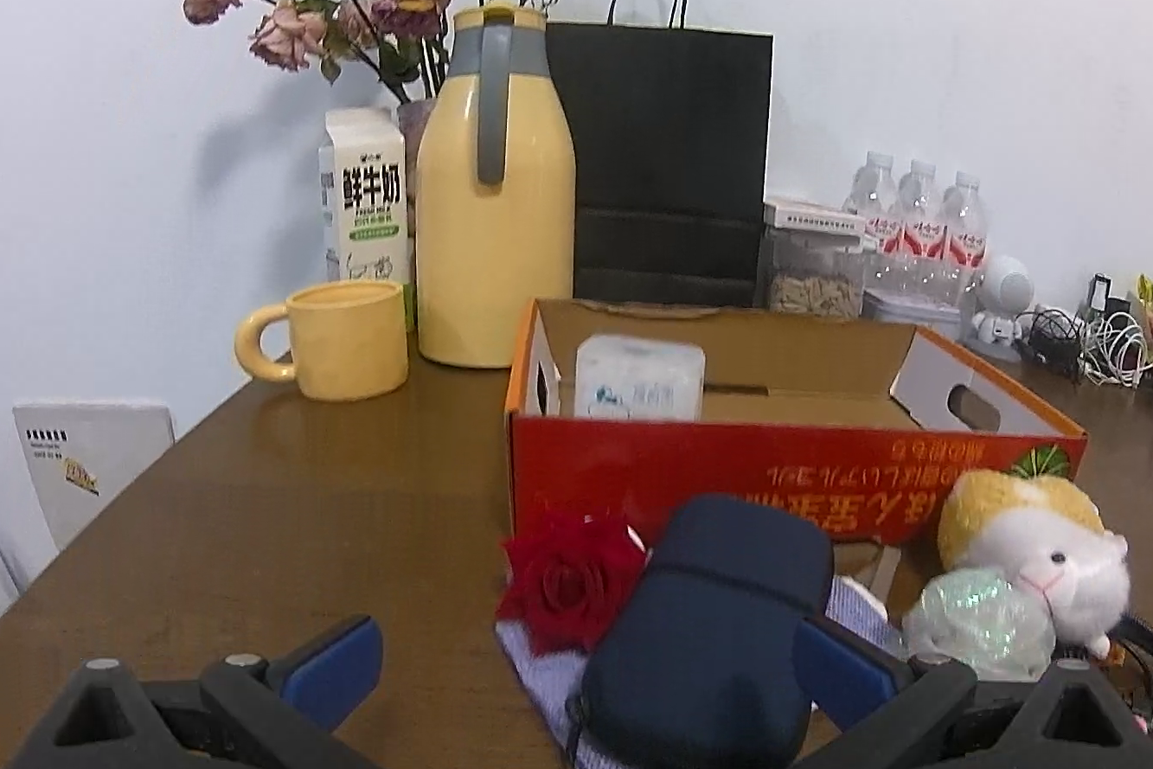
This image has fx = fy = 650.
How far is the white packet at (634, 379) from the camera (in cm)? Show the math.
Real span: about 6.4 cm
Edges: (575, 374), (703, 385)
Span in the image = sqrt((703 - 575)^2 + (385 - 374)^2) = 128 px
Distance = focal length * real span / span in the image = 650 * 6.4 / 128 = 32.5 cm
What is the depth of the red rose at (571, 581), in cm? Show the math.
Real span: about 5.2 cm
Edges: (563, 651), (580, 514)
Span in the image = sqrt((580 - 563)^2 + (651 - 514)^2) = 138 px
Distance = focal length * real span / span in the image = 650 * 5.2 / 138 = 24.5 cm
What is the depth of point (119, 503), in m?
0.324
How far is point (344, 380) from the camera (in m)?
0.460
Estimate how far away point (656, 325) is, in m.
0.485
